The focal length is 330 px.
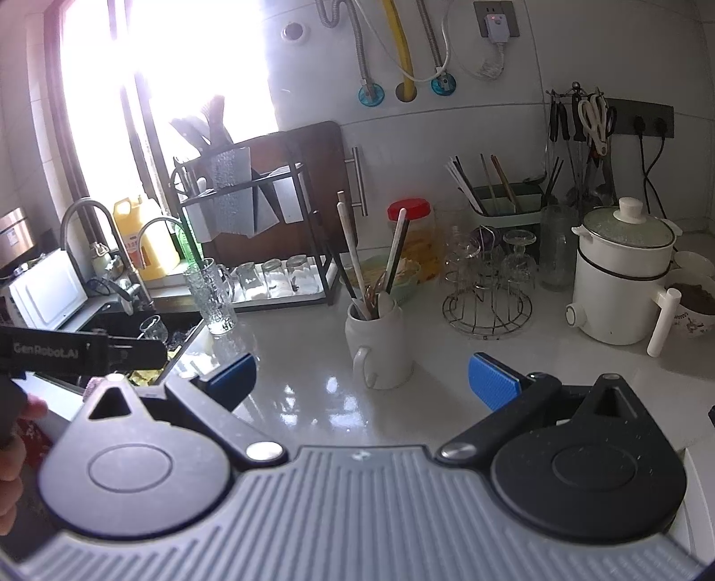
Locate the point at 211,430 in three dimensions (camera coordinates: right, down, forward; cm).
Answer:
(-3.3, 3.4, 6.1)

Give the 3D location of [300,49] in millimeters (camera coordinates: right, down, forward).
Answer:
(-136, -502, 600)

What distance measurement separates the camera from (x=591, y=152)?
0.52m

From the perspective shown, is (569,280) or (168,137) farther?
(168,137)

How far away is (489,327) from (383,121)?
0.48 meters

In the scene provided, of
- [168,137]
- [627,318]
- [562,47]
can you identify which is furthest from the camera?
[168,137]

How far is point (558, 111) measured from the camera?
0.54 m

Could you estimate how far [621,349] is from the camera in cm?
40.1

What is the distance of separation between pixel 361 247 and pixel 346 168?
0.21 meters

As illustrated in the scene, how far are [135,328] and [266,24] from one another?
37.94 inches

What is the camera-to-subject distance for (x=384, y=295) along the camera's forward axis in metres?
0.44

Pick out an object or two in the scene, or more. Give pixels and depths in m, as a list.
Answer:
- white mug [380, 344]: 0.427 m
- green holder [505, 207]: 0.646 m

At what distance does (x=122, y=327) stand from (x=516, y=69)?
137.0 cm

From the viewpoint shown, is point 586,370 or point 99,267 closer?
point 586,370

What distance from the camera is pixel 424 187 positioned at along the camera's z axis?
723mm

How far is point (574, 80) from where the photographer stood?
53.5 centimetres

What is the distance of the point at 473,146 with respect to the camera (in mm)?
661

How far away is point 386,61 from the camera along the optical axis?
0.59 metres
